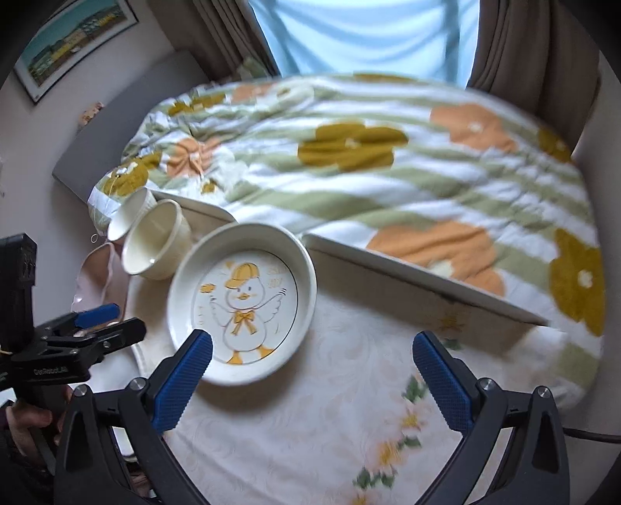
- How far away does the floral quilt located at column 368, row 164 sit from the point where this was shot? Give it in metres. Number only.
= 0.513
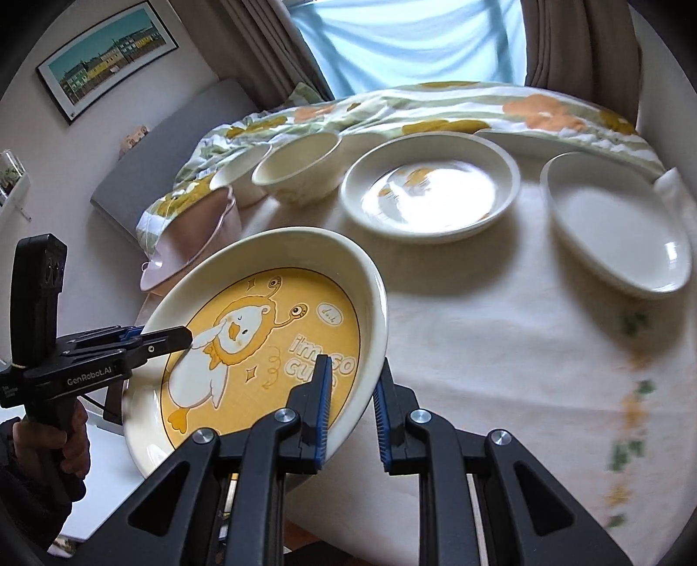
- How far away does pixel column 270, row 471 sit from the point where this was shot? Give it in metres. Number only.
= 0.055
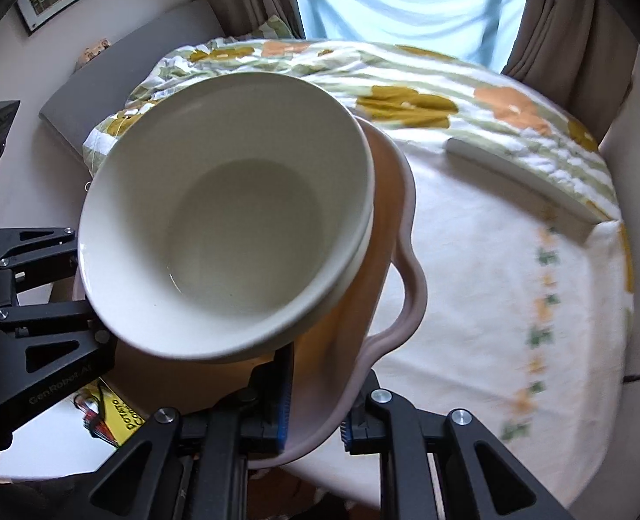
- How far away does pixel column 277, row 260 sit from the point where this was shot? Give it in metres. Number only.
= 0.111
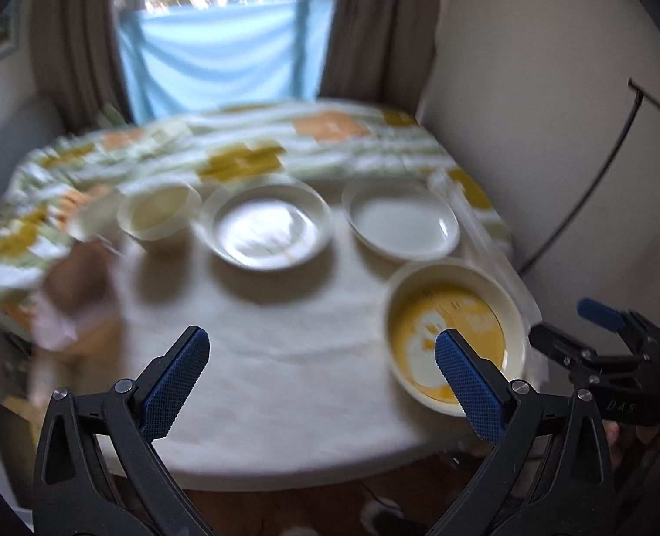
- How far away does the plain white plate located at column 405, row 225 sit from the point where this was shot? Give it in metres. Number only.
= 0.430
